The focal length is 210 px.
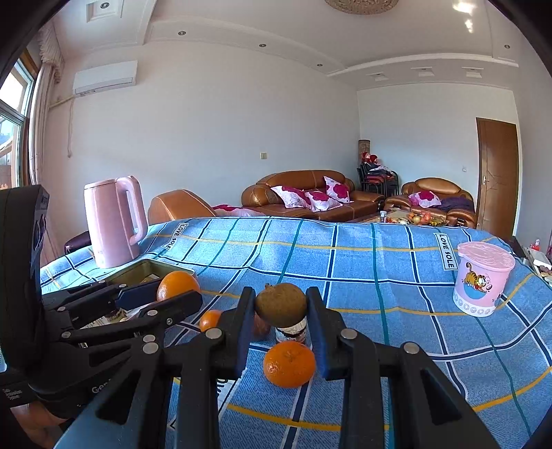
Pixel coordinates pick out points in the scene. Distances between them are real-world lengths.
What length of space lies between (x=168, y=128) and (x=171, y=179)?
615mm

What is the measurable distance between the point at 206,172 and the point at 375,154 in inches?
133.85

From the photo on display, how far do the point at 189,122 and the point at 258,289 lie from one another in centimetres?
249.0

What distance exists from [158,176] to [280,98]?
209.2 cm

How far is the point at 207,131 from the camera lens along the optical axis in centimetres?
223.6

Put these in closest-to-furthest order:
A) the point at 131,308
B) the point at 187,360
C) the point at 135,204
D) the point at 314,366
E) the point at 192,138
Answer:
the point at 187,360
the point at 131,308
the point at 314,366
the point at 135,204
the point at 192,138

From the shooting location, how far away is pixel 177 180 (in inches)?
85.25

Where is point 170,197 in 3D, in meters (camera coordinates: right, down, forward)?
(-0.736, -0.279, 1.302)

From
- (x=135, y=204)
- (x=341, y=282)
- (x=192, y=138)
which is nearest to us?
(x=341, y=282)

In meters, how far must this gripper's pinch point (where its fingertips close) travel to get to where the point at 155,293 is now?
0.11

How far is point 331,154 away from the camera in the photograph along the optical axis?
3.56m

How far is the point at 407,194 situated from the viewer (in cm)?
306.0

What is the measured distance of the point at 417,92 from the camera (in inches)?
106.19

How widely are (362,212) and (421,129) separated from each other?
229.3 centimetres

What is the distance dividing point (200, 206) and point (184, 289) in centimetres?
120.9

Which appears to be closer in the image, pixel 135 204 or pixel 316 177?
pixel 135 204

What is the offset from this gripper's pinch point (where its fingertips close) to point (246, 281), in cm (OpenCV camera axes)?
(-5.3, 3.3, 20.3)

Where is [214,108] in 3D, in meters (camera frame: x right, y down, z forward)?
(-0.796, -1.617, 2.205)

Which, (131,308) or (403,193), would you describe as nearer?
(131,308)

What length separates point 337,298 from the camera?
0.917ft

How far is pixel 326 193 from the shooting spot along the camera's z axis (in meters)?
2.97

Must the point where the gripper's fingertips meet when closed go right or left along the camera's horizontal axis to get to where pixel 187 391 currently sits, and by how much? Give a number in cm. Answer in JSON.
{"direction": "left", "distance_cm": 2.8}

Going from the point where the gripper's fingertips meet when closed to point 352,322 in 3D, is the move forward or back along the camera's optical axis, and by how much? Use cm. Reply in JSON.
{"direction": "forward", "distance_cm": 10.0}

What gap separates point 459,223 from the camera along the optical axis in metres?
2.08

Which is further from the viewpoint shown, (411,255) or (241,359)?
(411,255)

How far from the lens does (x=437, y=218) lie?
176.4 centimetres

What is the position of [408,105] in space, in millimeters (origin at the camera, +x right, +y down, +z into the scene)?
(2541, -2580, 2966)
